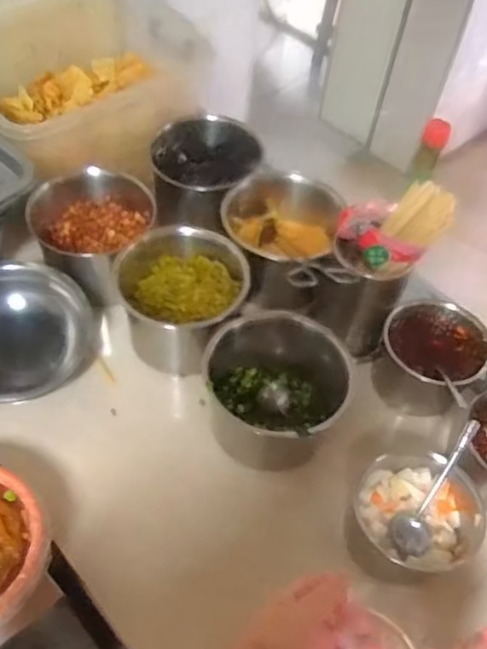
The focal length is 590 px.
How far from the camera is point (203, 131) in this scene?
38.56 inches

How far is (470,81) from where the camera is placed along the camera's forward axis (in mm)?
2548

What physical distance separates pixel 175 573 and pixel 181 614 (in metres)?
0.050

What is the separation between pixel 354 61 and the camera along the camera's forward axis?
2412 millimetres

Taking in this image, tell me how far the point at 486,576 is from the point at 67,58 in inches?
39.35

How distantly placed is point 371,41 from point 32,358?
1967 mm

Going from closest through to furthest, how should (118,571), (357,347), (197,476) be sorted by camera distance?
(118,571) → (197,476) → (357,347)

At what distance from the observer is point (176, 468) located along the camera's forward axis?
74.6 centimetres

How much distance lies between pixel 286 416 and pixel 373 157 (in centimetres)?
198.2

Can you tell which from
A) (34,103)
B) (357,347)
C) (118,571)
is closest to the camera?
(118,571)

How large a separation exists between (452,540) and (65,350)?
54.3cm

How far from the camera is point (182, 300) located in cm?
87.8

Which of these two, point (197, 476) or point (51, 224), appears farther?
point (51, 224)

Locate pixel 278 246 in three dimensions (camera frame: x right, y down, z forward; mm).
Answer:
(51, -107, 981)

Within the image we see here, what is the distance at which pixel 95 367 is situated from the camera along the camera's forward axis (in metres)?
0.808

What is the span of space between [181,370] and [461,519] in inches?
16.44

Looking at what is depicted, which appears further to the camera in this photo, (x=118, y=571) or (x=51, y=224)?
(x=51, y=224)

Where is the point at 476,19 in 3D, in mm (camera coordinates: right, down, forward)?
(833, -1057, 2443)

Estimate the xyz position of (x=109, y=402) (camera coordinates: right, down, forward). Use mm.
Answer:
(-184, 116, 782)

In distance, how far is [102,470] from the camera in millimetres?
707

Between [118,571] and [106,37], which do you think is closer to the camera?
[118,571]

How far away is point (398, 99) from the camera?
2.346m

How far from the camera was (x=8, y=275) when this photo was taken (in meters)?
0.762
